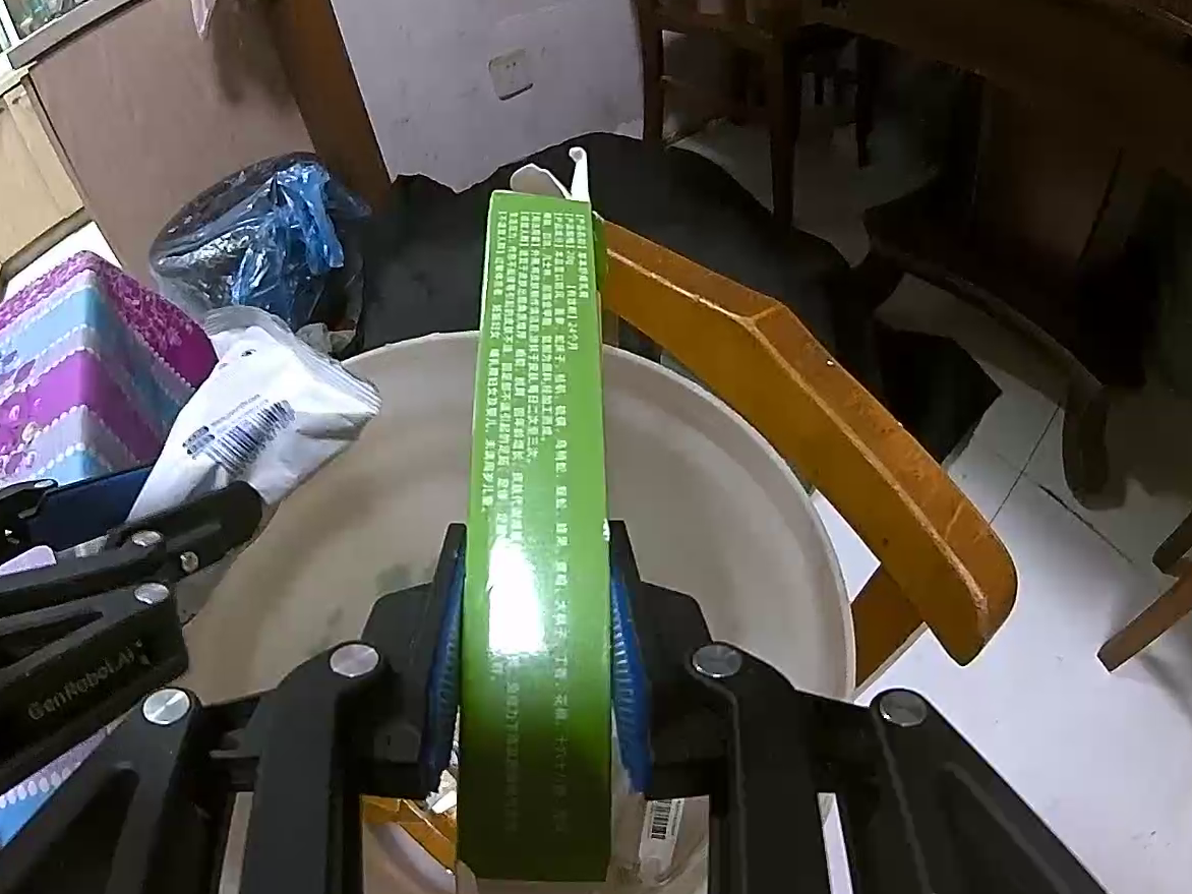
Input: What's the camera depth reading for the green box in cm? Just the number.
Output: 9.6
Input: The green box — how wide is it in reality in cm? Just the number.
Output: 2.4
